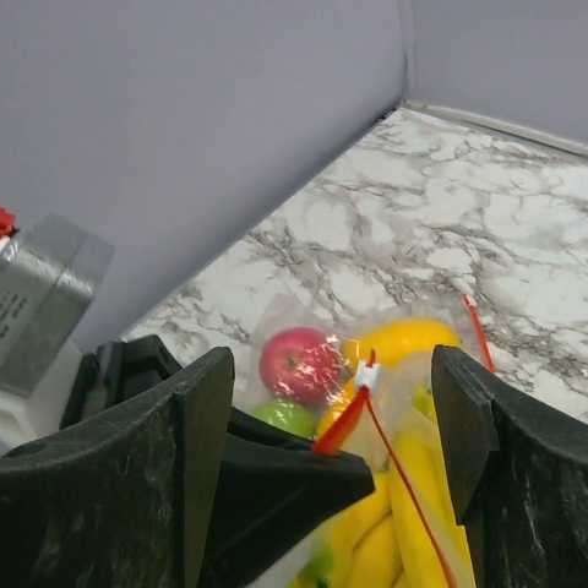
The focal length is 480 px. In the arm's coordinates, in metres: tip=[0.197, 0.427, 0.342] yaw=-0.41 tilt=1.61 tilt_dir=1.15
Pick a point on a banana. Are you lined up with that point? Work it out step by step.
Banana: at (375, 556)
Going straight down, the gripper lands at: (399, 542)
Error right in the picture ≈ -0.016 m
Error up in the picture ≈ -0.007 m
Picture right, in the arm's axes = (cos(yaw), sin(yaw)) = (cos(-0.41), sin(-0.41)) = (0.917, -0.399)
Picture up, in the arm's axes = (-sin(yaw), cos(yaw)) = (0.399, 0.917)
Move = error right · picture right + error up · picture up = -0.016 · (0.917, -0.399) + (-0.007) · (0.399, 0.917) = (-0.017, 0.000) m
Target = tip + move = (0.197, 0.427) + (-0.017, 0.000) = (0.180, 0.427) m
Length of the move = √((-0.017)² + 0.000²) = 0.017 m
Lined up (within 0.02 m)? 0.017 < 0.02, so yes
